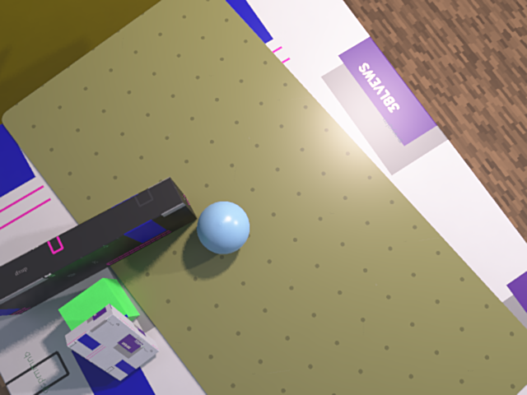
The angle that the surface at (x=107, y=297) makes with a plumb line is 90 deg.
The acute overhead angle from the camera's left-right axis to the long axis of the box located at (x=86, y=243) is 29 deg.
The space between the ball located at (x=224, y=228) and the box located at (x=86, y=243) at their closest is 0.3 inches.
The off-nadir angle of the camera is 12 deg.
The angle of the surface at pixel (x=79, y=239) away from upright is 90 deg.
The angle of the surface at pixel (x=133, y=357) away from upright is 37 deg.
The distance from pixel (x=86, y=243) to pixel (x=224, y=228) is 5.2 inches.
